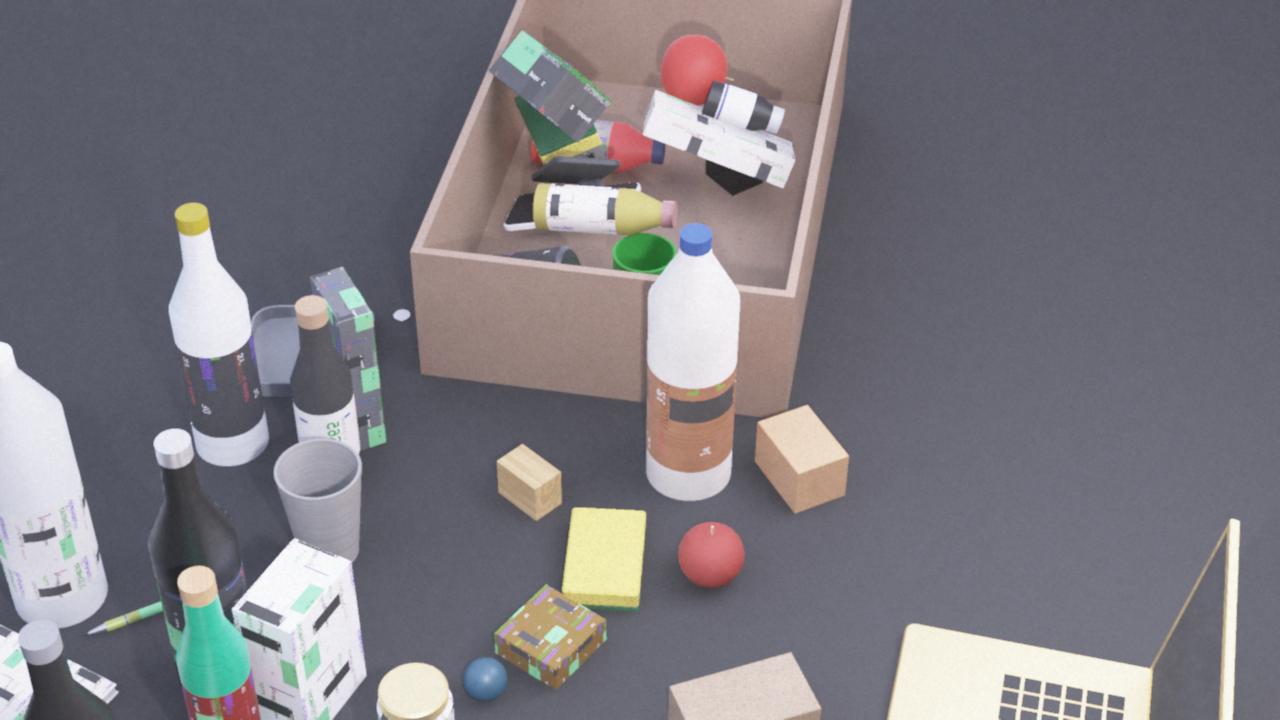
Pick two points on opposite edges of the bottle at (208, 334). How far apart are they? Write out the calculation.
Actual span ≈ 7.4 cm
Endpoints: (175, 341), (250, 326)
Apparent span = √((250 − 175)² + (341 − 326)²) = 76 px
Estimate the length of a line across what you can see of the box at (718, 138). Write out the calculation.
Actual span ≈ 17.8 cm
Endpoints: (647, 111), (791, 167)
Apparent span = √((791 − 647)² + (167 − 111)²) = 155 px
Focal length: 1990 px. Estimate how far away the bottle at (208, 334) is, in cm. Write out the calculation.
Distance from the camera = focal length × actual span / apparent span = 1990 × 7.4 / 76 = 193.8 cm
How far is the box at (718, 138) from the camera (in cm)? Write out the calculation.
Distance from the camera = focal length × actual span / apparent span = 1990 × 17.8 / 155 = 228.5 cm
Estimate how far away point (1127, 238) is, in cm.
235.8
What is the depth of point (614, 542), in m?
1.95
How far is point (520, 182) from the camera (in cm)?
242.8
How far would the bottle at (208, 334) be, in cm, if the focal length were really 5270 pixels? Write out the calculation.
Distance from the camera = focal length × actual span / apparent span = 5270 × 7.4 / 76 = 513.1 cm
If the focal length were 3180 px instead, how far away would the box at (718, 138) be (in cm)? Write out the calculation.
Distance from the camera = focal length × actual span / apparent span = 3180 × 17.8 / 155 = 365.2 cm
